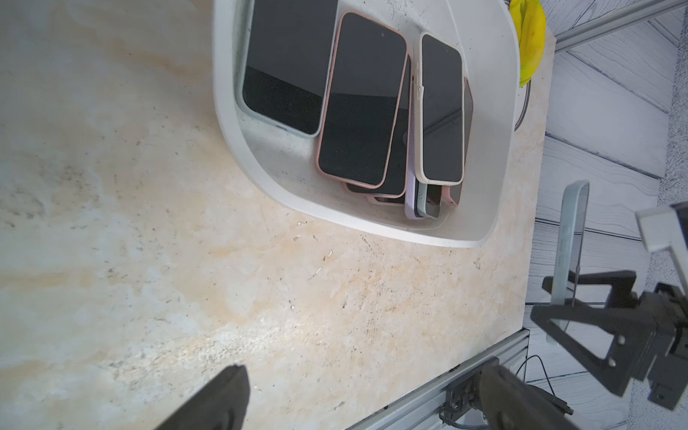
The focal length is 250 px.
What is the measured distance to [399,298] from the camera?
0.34 metres

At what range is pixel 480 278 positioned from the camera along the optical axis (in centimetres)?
47.4

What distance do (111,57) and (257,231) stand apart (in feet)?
0.46

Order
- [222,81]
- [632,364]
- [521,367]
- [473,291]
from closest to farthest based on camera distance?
1. [222,81]
2. [632,364]
3. [473,291]
4. [521,367]

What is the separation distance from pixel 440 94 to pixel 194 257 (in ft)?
0.96

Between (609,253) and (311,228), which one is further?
(609,253)

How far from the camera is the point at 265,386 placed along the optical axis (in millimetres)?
237

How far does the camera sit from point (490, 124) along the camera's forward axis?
1.162 ft

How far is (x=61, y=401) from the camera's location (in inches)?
6.37

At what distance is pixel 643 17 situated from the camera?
0.54m

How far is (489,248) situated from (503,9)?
0.36 meters

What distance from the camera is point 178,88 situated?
0.628 ft

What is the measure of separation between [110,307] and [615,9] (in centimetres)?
100.2

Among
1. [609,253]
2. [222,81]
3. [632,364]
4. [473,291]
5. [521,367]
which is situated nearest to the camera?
[222,81]

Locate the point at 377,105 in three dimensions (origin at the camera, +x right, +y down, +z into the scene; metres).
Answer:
(0.036, -0.105, 0.265)

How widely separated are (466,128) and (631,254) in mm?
519

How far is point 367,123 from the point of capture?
0.26 m

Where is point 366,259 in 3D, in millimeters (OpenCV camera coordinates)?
(29, 51, 301)

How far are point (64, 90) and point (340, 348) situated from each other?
294 millimetres

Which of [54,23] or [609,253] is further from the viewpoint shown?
[609,253]

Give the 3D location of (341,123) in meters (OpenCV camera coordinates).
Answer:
(-0.001, -0.082, 0.251)

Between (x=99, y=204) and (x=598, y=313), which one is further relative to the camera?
(x=598, y=313)

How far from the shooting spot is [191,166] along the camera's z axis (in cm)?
19.7
